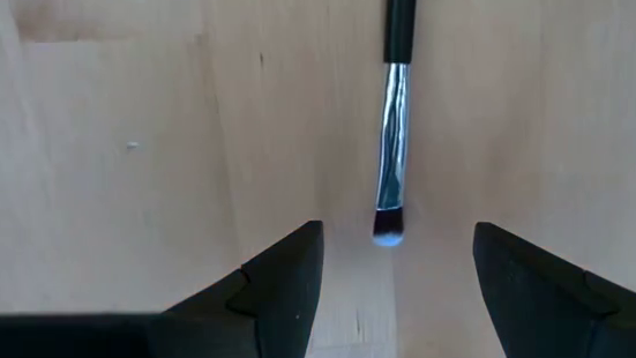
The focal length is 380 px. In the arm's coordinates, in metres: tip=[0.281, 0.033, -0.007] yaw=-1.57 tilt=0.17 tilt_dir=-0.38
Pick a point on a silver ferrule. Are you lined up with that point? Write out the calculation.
Silver ferrule: pixel (396, 114)
Spot straight below the gripper: (401, 232)
Gap right in the picture ≈ -0.002 m
Gap up in the picture ≈ 0.035 m
Picture right, in the arm's axes = (cos(yaw), sin(yaw)) = (cos(-1.57), sin(-1.57)) = (0.001, -1.000)
Picture up, in the arm's axes = (-sin(yaw), cos(yaw)) = (1.000, 0.001)
Move = gap right × picture right + gap up × picture up = -0.002 × (0.001, -1.000) + 0.035 × (1.000, 0.001) = (0.035, 0.002) m
New position = tip + move = (0.281, 0.033) + (0.035, 0.002) = (0.316, 0.035) m
Distance to move = √(0.035² + 0.002²) = 0.035 m
Lined up (within 0.02 m)? 0.035 ≥ 0.02, so no
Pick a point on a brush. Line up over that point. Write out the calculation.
Brush: pixel (388, 143)
Spot straight below the gripper: (401, 232)
Gap right in the picture ≈ -0.004 m
Gap up in the picture ≈ 0.027 m
Picture right, in the arm's axes = (cos(yaw), sin(yaw)) = (cos(-1.57), sin(-1.57)) = (0.001, -1.000)
Picture up, in the arm's axes = (-sin(yaw), cos(yaw)) = (1.000, 0.001)
Move = gap right × picture right + gap up × picture up = -0.004 × (0.001, -1.000) + 0.027 × (1.000, 0.001) = (0.027, 0.004) m
New position = tip + move = (0.281, 0.033) + (0.027, 0.004) = (0.308, 0.037) m
Distance to move = √(0.027² + 0.004²) = 0.027 m
Lined up before moving (within 0.02 m)? 0.027 ≥ 0.02, so no
